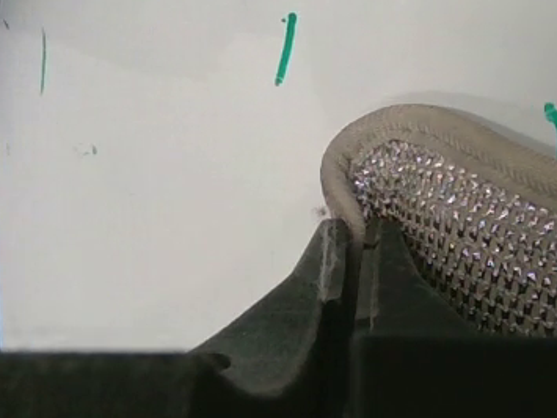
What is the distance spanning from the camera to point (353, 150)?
147mm

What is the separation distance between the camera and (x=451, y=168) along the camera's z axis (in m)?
0.130

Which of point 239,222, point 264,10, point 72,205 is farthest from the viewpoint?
point 72,205

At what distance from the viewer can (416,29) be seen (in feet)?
0.471

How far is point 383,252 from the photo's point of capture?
0.118 m

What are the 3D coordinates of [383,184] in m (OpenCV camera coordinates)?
(0.022, -0.005, 0.140)

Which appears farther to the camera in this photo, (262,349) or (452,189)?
(452,189)

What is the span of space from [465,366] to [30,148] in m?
0.266

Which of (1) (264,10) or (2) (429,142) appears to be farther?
(1) (264,10)

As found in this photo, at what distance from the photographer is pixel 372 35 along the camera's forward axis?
0.499ft

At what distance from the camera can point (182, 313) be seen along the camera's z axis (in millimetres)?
222

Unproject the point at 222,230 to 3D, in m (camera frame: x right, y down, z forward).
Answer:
(-0.015, 0.006, 0.202)

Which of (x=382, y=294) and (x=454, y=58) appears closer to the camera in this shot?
(x=382, y=294)

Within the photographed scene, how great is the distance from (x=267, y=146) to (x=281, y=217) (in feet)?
0.062

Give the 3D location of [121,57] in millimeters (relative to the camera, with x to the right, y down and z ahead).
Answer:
(-48, -48, 223)

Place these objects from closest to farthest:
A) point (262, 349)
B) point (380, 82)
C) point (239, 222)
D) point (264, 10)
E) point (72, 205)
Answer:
point (262, 349)
point (380, 82)
point (264, 10)
point (239, 222)
point (72, 205)

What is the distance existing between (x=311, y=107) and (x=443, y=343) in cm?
13.9

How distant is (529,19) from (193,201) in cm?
11.6

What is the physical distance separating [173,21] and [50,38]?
7.1cm

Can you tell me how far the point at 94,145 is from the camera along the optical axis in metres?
0.243

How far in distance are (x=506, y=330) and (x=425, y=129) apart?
0.044 metres

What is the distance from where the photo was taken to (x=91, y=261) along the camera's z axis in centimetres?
25.7

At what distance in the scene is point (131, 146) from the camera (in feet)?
0.745
